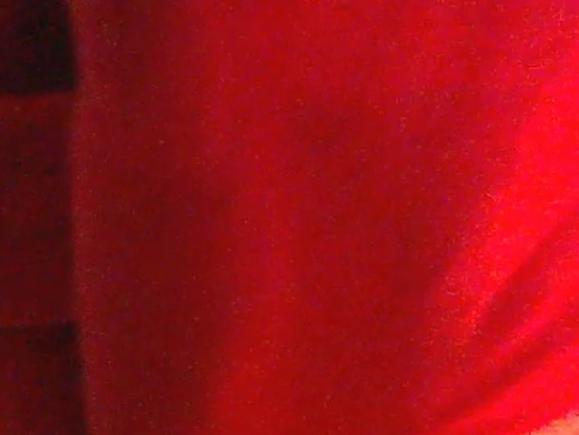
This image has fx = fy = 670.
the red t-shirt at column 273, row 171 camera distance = 7.0 centimetres
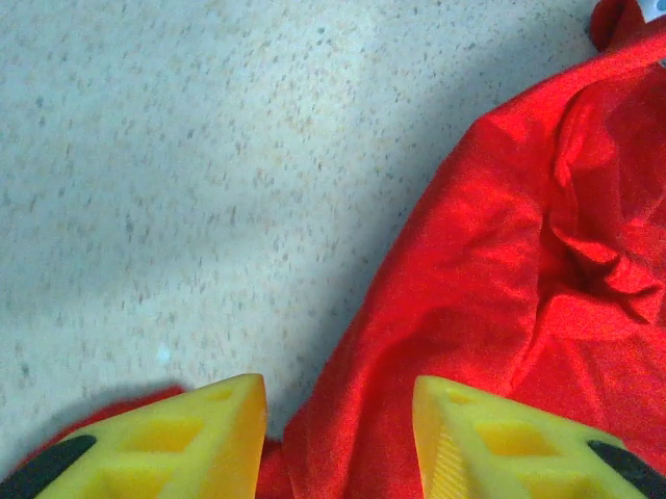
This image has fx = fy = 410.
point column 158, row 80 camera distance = 23.3 centimetres
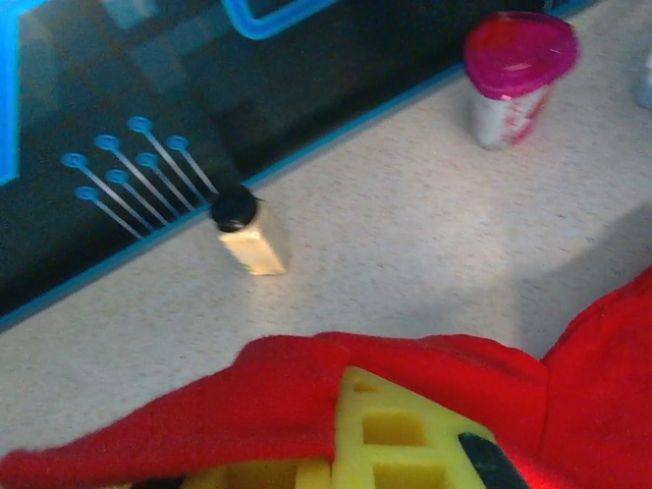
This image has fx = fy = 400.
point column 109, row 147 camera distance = 39.5 centimetres
